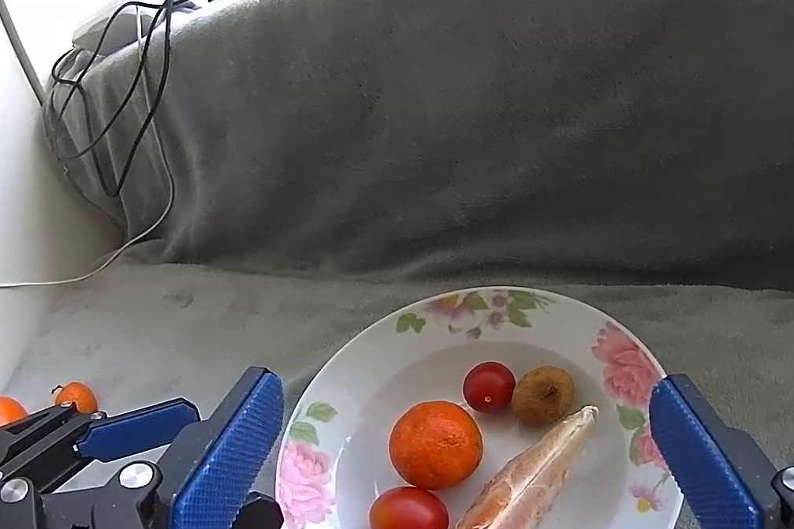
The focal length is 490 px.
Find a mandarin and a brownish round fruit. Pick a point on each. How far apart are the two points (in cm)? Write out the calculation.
Mandarin: at (437, 445), depth ≈ 18.4 cm
Brownish round fruit: at (542, 393), depth ≈ 20.2 cm
Offset in the image plane ≈ 4.8 cm
Depth offset = 20.2 - 18.4 = 1.8 cm
Straight-line distance = √(offset in the image plane² + depth offset²) = √(4.8² + 1.8²) = 5.1 cm
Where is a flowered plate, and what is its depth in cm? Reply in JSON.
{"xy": [624, 367], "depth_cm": 20.4}
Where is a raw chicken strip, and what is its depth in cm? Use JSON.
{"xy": [508, 524], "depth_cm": 15.4}
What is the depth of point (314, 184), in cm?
31.7
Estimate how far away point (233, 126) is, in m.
0.299
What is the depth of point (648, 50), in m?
0.198
